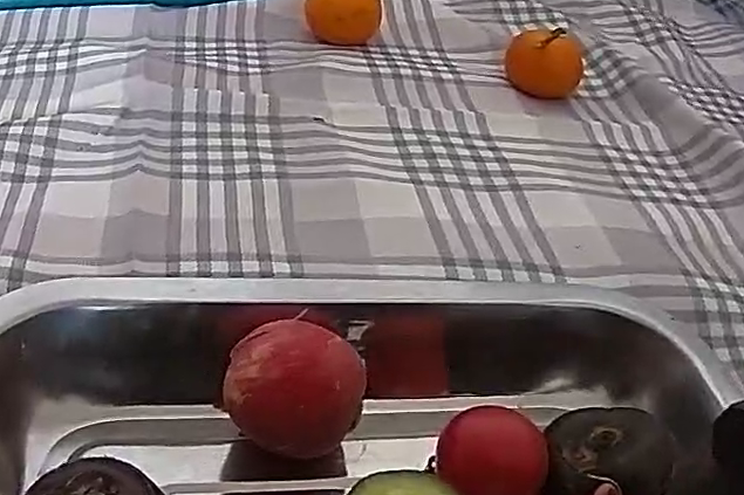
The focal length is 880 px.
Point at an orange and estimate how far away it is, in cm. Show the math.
Pixel: (342, 6)
Edge pixels: (304, 9), (381, 9)
Size in pixels = 381 - 304 = 77 px
Real size ≈ 4.1 cm
Distance = focal length * real size / size in pixels = 880 * 4.1 / 77 = 46.9 cm
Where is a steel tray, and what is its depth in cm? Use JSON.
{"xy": [55, 371], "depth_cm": 25.6}
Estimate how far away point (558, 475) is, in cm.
25.7
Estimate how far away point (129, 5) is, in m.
0.445
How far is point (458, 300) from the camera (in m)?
0.290
